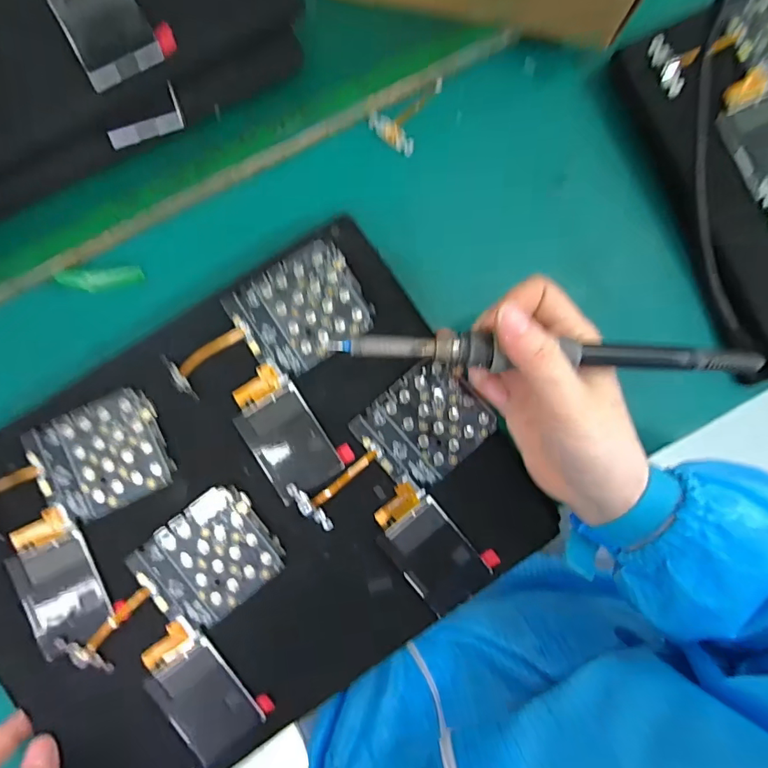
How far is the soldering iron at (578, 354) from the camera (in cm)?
24.9
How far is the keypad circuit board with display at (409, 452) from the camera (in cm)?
30.5
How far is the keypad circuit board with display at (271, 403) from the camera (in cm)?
30.5
